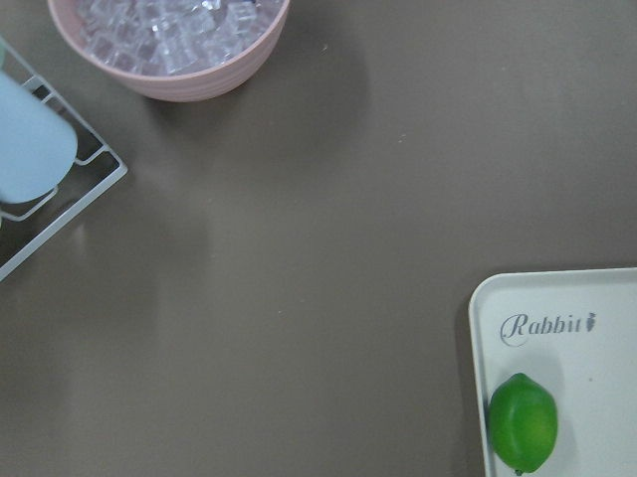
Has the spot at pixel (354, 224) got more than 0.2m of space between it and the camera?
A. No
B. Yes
B
